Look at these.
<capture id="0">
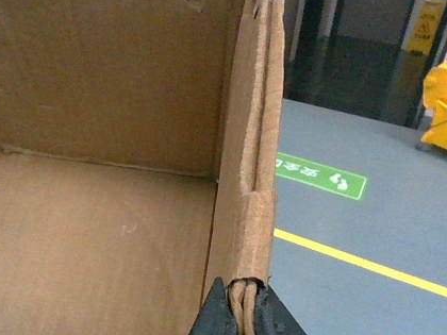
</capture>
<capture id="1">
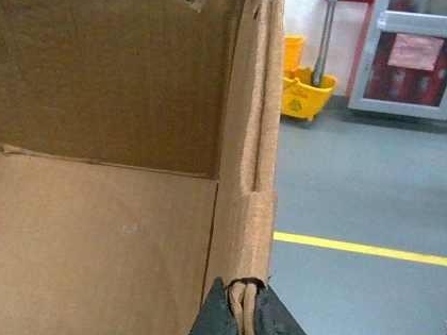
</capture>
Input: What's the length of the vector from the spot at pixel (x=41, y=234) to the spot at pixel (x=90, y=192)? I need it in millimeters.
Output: 48
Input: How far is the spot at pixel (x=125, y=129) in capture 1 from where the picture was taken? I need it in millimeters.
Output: 308
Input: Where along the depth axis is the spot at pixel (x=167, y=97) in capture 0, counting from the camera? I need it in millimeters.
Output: 278
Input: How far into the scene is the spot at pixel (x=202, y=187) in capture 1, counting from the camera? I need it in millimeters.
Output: 333
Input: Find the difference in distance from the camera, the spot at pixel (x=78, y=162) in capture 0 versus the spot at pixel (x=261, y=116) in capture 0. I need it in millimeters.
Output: 204
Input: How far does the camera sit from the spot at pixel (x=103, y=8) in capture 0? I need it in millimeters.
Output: 234
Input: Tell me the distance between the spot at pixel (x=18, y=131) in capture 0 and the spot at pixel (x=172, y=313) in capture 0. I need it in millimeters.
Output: 181
